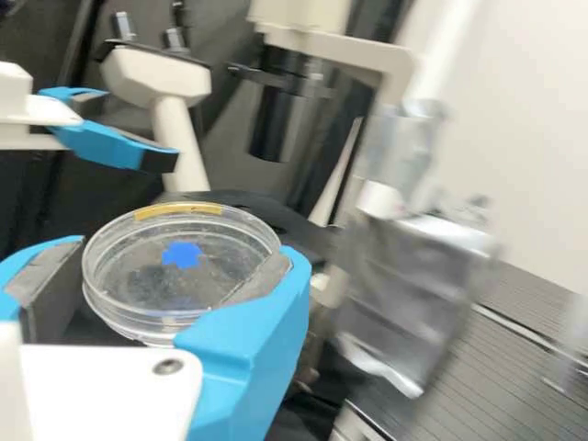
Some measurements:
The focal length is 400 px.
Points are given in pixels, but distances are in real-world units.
From the point at (572, 427) to the point at (472, 295) it is 5.5 inches.
The estimated depth of the point at (359, 141) from the camera is 48.7 inches.
The depth of the point at (472, 295) is 12.3 inches.
The point at (572, 427) appears at a camera distance of 12.8 inches.
Along the camera's viewing axis, the point at (320, 211) is 53.2 inches out.
Of the point at (171, 62) and the point at (307, 369), nearest the camera position is the point at (307, 369).
The straight-line distance between the point at (359, 141) and the point at (320, 211) is 10.7 inches.
The 3D distance between the point at (171, 62) and the point at (307, 369) comes to 16.6 inches.
